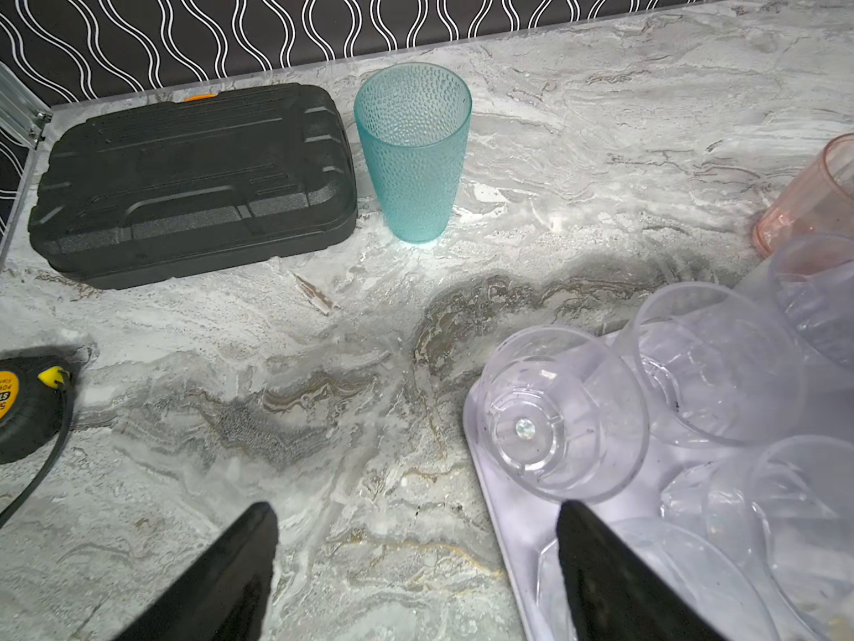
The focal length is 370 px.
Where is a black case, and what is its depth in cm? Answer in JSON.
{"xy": [188, 187], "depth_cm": 28.8}
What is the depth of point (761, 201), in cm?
34.2
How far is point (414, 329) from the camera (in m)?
0.306
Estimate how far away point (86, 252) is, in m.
0.279
